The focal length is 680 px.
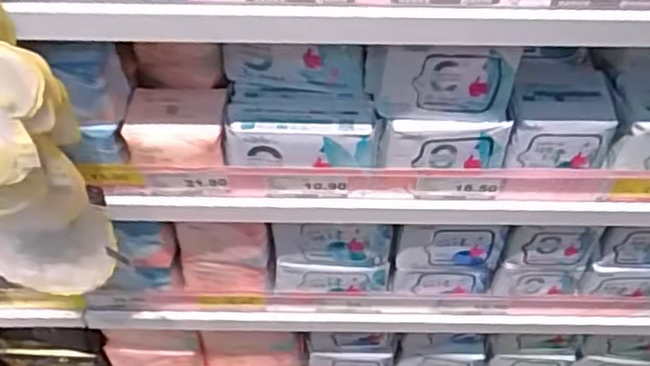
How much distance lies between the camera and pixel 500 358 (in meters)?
1.151

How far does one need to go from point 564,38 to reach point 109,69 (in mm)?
436

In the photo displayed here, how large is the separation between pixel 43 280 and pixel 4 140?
284 millimetres

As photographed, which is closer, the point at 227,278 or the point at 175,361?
the point at 227,278

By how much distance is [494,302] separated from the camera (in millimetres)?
980

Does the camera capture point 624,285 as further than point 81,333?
No

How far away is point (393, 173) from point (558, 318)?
1.410 ft

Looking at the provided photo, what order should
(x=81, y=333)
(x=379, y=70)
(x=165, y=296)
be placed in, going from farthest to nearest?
(x=81, y=333), (x=165, y=296), (x=379, y=70)

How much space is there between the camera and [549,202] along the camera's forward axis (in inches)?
31.15

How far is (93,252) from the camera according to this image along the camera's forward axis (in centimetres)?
79.3

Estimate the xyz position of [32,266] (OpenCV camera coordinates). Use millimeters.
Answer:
(-355, 101, 821)

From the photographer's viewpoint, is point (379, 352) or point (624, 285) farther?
point (379, 352)

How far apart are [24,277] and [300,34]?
496 millimetres

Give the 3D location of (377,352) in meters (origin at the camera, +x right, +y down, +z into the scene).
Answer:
(0.087, 0.282, 1.125)

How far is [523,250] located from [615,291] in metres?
0.189

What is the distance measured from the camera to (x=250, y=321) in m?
0.981

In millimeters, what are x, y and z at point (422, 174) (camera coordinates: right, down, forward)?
(107, -9, 749)

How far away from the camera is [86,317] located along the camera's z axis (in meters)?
0.973

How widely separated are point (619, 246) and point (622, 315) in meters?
0.169

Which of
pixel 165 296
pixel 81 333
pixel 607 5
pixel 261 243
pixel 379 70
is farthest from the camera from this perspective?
pixel 81 333

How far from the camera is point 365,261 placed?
0.892 metres

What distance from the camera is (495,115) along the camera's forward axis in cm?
71.4

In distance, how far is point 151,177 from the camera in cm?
74.9
